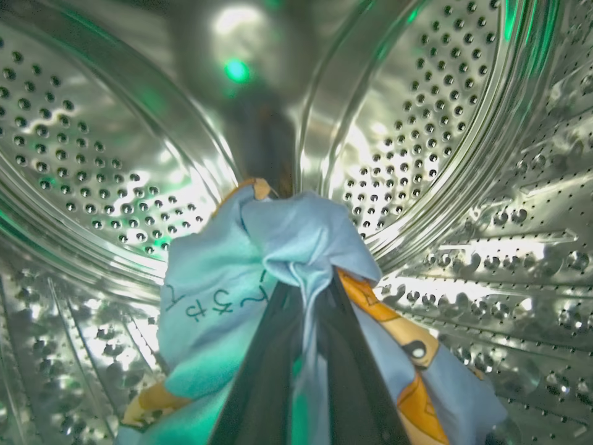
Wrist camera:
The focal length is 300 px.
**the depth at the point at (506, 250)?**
9.1 inches

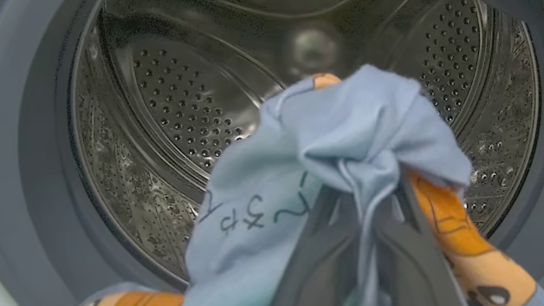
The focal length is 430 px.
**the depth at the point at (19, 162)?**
8.4 inches

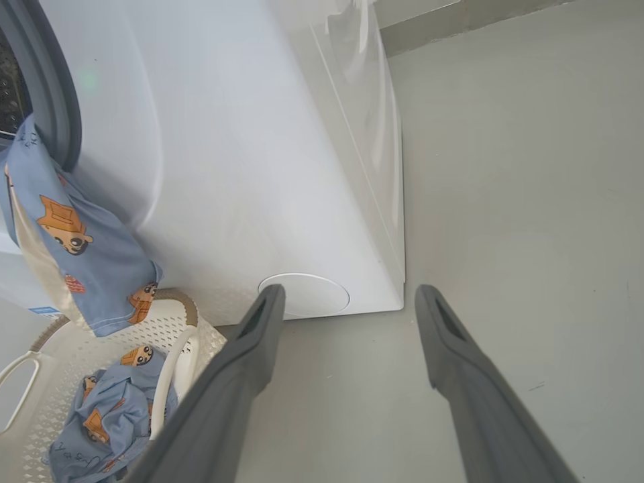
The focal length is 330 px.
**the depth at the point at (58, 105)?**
9.1 inches

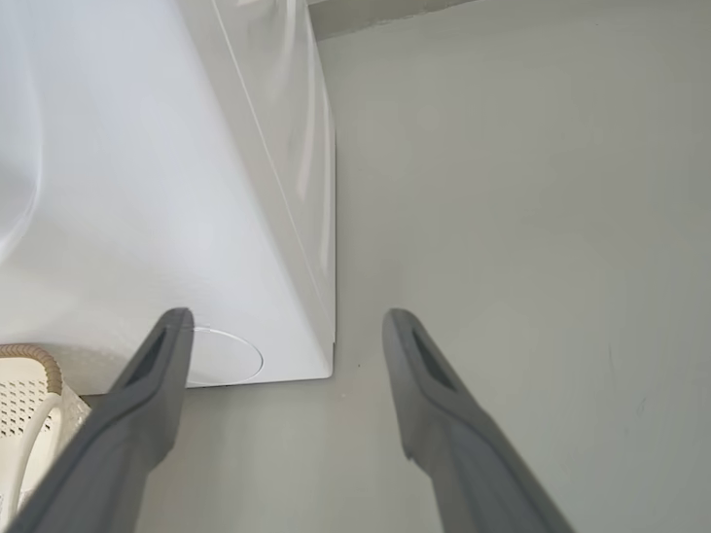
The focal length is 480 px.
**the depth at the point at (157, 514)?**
16.3 inches

